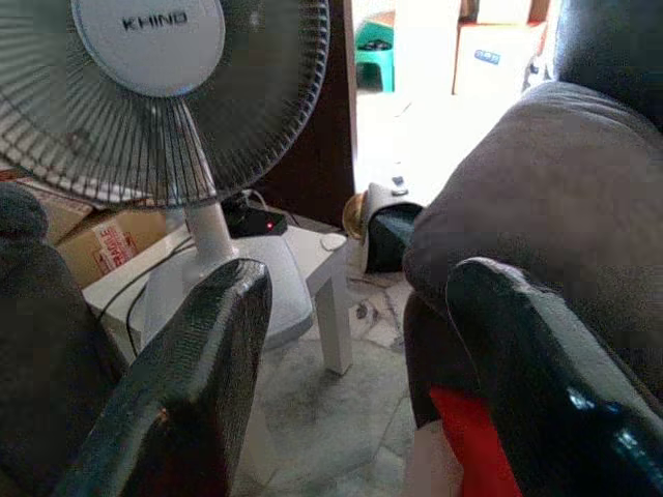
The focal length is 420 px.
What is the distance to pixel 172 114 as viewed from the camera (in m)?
0.36

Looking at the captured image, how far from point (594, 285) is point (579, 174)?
0.460ft

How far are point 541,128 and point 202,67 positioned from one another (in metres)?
0.41

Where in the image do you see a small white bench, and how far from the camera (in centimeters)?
[311, 269], 72.1 centimeters

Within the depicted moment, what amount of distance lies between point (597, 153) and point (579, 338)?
484mm

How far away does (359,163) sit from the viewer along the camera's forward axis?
49.00 inches

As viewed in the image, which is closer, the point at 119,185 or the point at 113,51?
the point at 113,51

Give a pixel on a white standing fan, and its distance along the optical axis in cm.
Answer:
(155, 71), 30.9 cm

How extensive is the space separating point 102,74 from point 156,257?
53.3 centimetres

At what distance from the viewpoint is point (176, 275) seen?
650 mm

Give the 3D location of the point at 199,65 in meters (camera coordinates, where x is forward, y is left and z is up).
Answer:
(0.322, 0.105, 0.141)

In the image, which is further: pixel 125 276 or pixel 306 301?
pixel 125 276

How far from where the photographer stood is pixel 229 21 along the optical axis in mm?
374

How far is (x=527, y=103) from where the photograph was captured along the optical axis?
0.66 meters

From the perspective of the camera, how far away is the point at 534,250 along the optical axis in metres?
0.35

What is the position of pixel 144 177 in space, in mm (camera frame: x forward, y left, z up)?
(398, 182, 68)

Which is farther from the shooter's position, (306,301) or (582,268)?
(306,301)

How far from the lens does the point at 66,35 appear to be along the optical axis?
1.014 feet

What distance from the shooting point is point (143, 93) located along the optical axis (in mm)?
331
